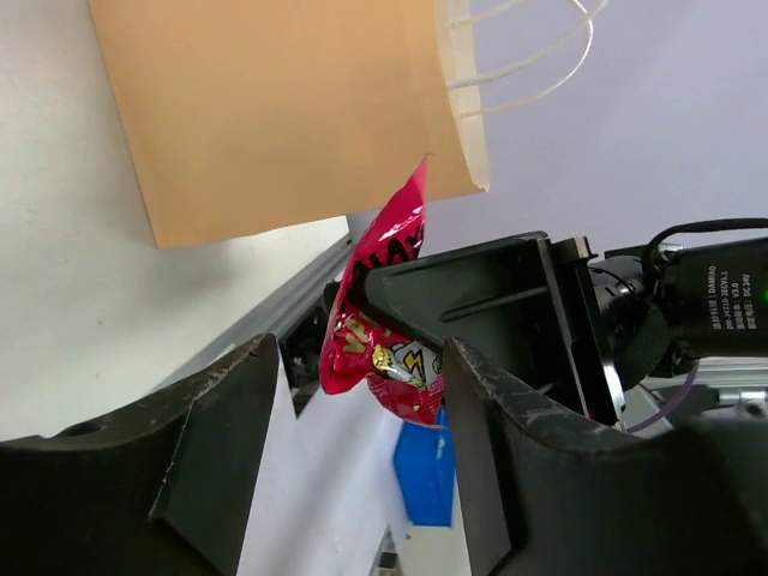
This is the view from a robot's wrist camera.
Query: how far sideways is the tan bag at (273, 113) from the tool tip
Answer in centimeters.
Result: Left 6.5 cm.
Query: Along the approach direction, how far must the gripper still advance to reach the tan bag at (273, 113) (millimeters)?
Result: 213 mm.
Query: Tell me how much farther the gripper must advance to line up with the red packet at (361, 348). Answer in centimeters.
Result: 1.4 cm.
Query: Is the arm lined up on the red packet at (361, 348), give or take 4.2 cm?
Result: Yep.
